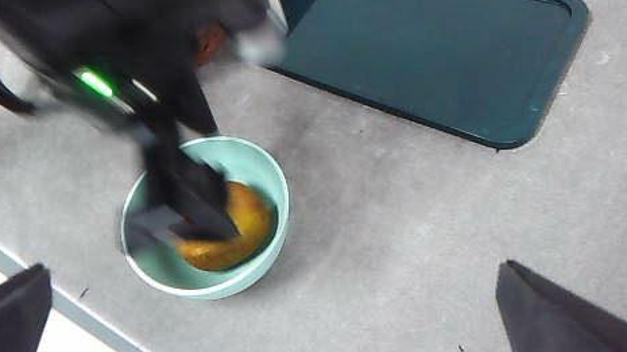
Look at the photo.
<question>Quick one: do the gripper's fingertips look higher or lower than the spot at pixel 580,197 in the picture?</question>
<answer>lower</answer>
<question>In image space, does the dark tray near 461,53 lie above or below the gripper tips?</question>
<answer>above</answer>
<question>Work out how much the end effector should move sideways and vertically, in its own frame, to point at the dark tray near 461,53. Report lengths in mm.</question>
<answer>right by 157mm; down by 47mm</answer>
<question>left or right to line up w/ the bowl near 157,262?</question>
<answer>left</answer>
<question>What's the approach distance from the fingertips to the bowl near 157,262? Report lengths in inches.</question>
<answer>10.1in</answer>
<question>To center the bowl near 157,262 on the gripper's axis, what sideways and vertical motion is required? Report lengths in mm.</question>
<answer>left by 81mm; down by 163mm</answer>
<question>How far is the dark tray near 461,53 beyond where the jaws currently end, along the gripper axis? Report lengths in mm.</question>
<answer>393mm</answer>
